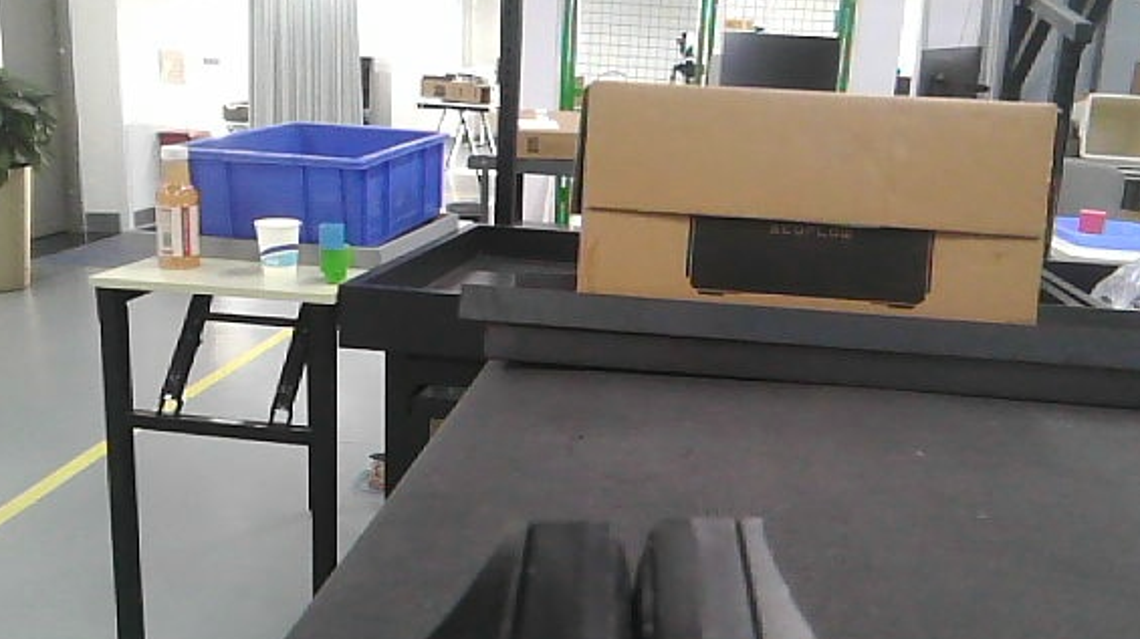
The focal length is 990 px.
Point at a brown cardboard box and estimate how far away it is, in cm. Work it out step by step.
Location: (814, 200)
Endpoints: (584, 184), (1045, 215)
Apparent span = √((1045 − 584)² + (215 − 184)²) = 462 px
Real span ≈ 47.4 cm
Depth = focal length × real span ÷ apparent span = 990 × 47.4 ÷ 462 = 101.6 cm
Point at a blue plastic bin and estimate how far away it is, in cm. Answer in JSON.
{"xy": [366, 176], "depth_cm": 170.6}
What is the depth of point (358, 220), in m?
1.71
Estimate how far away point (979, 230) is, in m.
1.03
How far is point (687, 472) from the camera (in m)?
0.78
